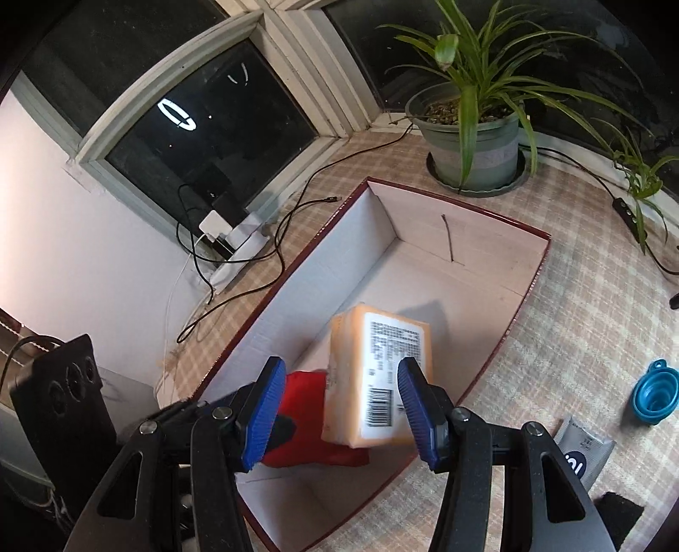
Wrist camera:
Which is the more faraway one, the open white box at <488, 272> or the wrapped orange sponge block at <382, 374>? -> Of the two, the open white box at <488, 272> and the wrapped orange sponge block at <382, 374>, the farther is the open white box.
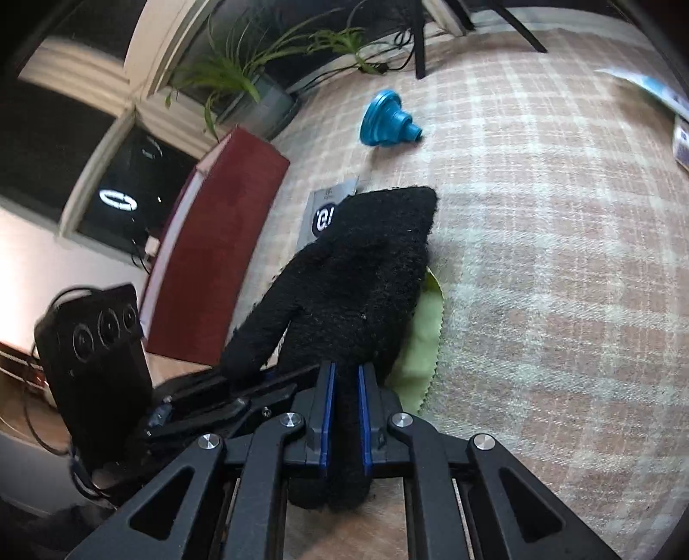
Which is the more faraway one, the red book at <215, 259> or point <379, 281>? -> Of the two, the red book at <215, 259> and point <379, 281>, the farther is the red book at <215, 259>.
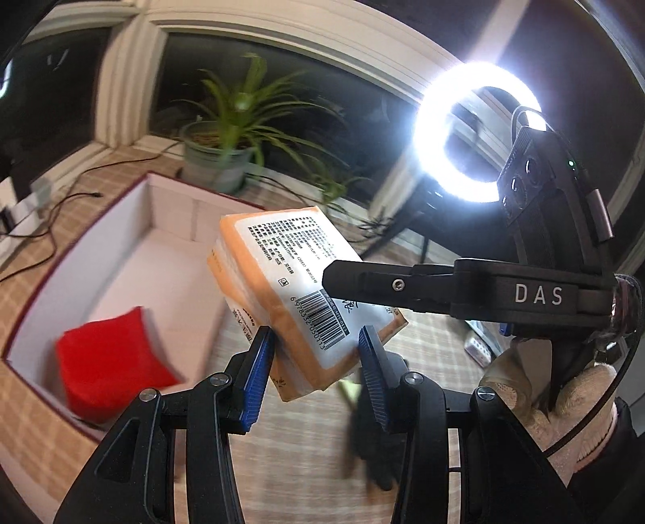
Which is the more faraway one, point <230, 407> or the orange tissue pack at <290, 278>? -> Of the two, point <230, 407> and the orange tissue pack at <290, 278>, the farther is the orange tissue pack at <290, 278>.
